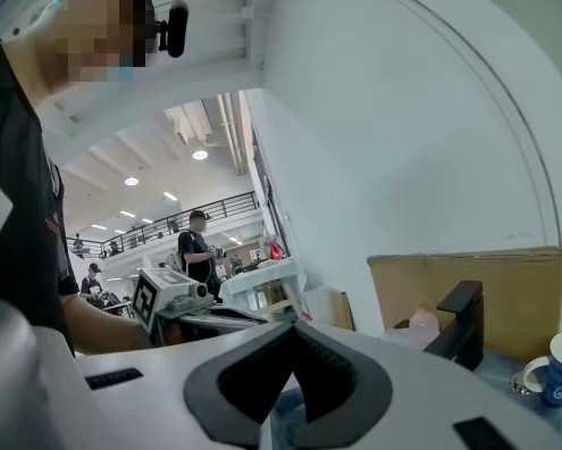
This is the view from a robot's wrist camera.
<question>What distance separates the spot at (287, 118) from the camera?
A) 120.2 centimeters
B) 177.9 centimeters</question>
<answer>A</answer>
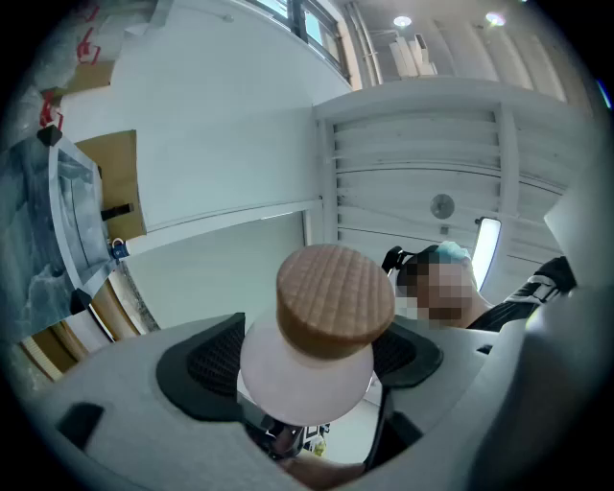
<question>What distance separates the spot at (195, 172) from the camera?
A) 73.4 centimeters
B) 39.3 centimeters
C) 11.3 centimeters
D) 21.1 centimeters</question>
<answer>A</answer>
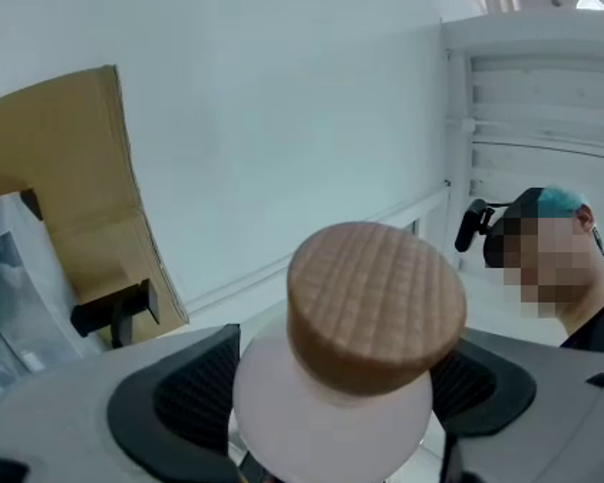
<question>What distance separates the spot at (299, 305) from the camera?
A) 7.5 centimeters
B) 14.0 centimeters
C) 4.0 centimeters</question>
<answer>A</answer>
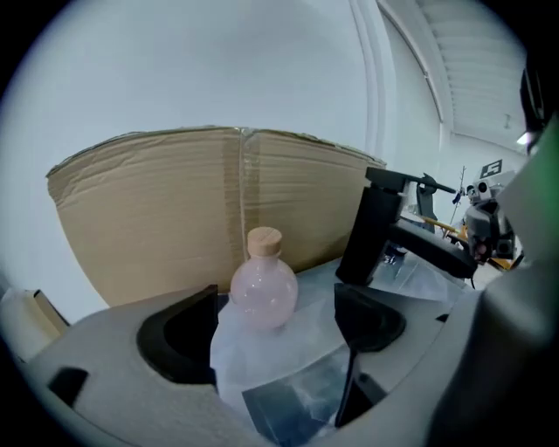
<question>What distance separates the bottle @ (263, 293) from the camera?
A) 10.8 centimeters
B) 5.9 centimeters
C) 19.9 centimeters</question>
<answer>A</answer>
